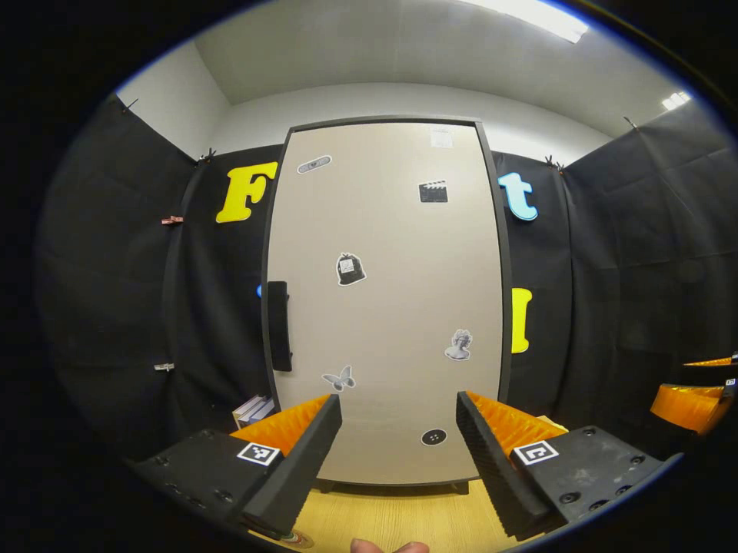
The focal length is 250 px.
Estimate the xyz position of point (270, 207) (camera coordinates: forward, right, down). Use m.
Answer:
(0.391, -0.173, -0.135)

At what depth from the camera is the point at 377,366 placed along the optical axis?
33.7 cm

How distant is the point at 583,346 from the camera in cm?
63.1

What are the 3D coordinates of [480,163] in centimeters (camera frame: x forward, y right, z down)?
(33.9, 17.8, -21.5)

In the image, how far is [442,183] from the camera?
0.347 meters

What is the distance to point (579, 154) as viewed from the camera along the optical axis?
76.5 cm

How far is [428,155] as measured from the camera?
357mm

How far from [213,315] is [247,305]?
0.182 m

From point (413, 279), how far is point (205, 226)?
981mm

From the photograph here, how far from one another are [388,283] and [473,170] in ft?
0.819

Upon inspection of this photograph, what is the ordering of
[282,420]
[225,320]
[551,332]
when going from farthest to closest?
[225,320]
[551,332]
[282,420]

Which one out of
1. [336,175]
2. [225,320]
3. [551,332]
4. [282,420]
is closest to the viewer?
[282,420]

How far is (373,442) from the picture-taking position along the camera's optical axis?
0.324 metres

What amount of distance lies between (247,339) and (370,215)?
2.469 feet

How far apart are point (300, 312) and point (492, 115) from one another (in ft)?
4.330

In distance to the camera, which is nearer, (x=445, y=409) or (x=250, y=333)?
(x=445, y=409)

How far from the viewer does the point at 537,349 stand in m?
0.710

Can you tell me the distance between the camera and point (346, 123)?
15.63 inches

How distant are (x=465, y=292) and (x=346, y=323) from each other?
0.586 feet

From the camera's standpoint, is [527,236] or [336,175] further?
[527,236]

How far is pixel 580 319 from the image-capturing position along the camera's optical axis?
2.226ft

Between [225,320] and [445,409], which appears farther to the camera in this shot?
[225,320]

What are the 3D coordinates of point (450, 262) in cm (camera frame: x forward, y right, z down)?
(33.3, 11.4, -2.3)
